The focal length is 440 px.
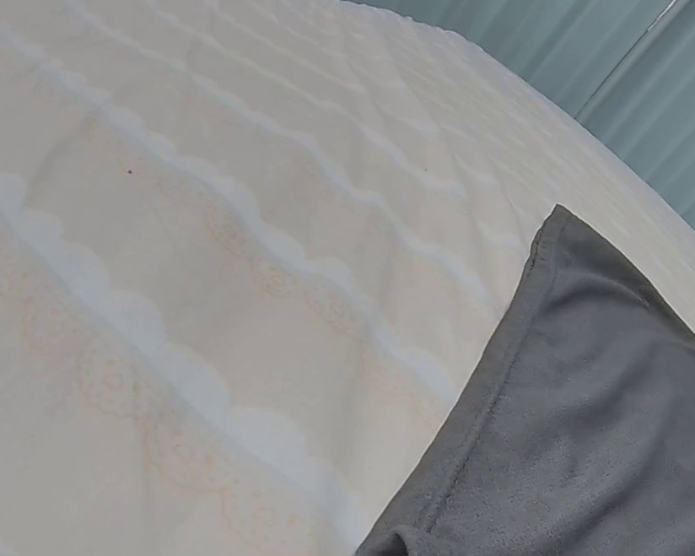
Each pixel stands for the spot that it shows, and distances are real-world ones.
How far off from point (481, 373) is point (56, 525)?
16.3 cm

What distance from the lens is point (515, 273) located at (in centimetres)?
26.8

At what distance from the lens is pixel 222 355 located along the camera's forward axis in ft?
0.462

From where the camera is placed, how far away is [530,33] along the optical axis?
143.6cm

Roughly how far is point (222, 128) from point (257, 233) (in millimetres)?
92

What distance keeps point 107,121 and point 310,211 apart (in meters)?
0.114

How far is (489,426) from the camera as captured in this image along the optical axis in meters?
0.155

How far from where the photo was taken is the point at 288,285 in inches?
6.99

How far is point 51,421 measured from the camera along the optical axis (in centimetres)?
10.6

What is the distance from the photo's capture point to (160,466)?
0.351 ft

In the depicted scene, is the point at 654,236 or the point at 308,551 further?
the point at 654,236

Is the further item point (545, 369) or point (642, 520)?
point (545, 369)

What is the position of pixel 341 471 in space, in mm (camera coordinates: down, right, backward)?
(58, -3, -126)

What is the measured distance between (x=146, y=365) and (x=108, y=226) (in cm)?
6.5

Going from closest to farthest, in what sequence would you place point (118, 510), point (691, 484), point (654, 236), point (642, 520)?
point (118, 510)
point (642, 520)
point (691, 484)
point (654, 236)

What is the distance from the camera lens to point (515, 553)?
111mm

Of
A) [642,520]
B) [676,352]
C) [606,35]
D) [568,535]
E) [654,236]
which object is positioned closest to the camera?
[568,535]

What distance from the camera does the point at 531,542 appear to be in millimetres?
116

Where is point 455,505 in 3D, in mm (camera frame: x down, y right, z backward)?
(71, 33, -123)

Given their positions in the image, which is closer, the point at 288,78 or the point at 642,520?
the point at 642,520

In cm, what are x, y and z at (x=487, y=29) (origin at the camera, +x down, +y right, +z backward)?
(-91.4, 45.1, -150.4)

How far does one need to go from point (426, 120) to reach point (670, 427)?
1.060 ft

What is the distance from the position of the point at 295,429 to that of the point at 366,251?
0.357 ft
